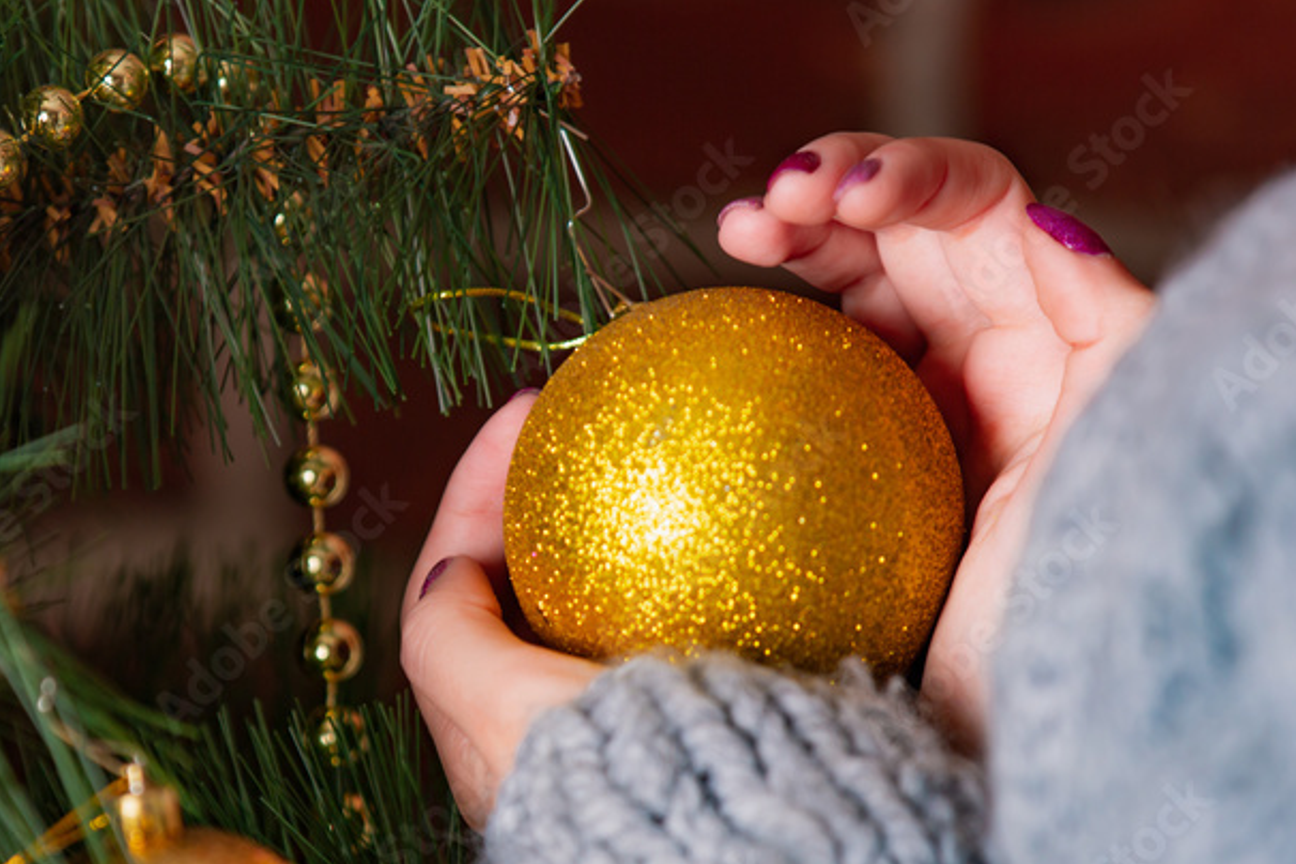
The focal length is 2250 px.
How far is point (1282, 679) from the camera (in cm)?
31.1
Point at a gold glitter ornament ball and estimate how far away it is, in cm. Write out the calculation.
Location: (734, 488)
Edges: (512, 475), (961, 501)
Span in the image = sqrt((961 - 512)^2 + (501 - 475)^2) = 450 px
Real span ≈ 8.0 cm
Depth = focal length * real span / span in the image = 2250 * 8.0 / 450 = 40.0 cm
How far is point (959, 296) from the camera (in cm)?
47.6
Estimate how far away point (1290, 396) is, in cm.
31.0
